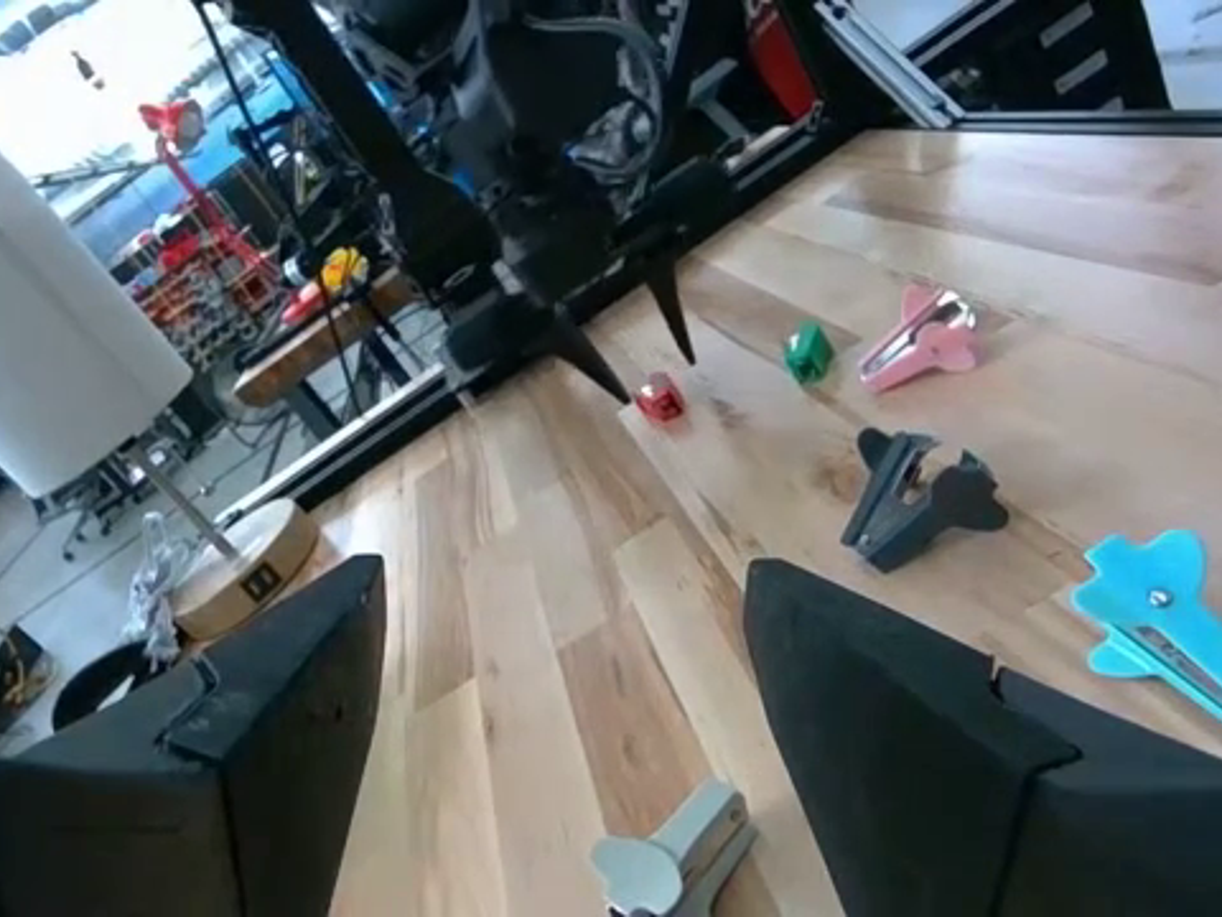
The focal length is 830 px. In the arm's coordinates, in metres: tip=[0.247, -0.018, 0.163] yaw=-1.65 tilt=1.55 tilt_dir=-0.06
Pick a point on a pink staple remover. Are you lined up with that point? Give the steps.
Pink staple remover: at (927, 345)
Where the gripper would land if lowered vertically: below the image
Offset right in the image ≈ 0.138 m
Offset up in the image ≈ 0.282 m
Image right, in the arm's axes = (cos(yaw), sin(yaw)) = (cos(-1.65), sin(-1.65)) = (-0.079, -0.997)
Image up, in the arm's axes = (-sin(yaw), cos(yaw)) = (0.997, -0.079)
Move = offset right × image right + offset up × image up = 0.138 × (-0.079, -0.997) + 0.282 × (0.997, -0.079) = (0.270, -0.160) m
Target = tip + move = (0.247, -0.018) + (0.270, -0.160) = (0.517, -0.178) m
Length of the move = √(0.270² + (-0.160)²) = 0.314 m
Lined up (within 0.02 m)? 0.314 ≥ 0.02, so no
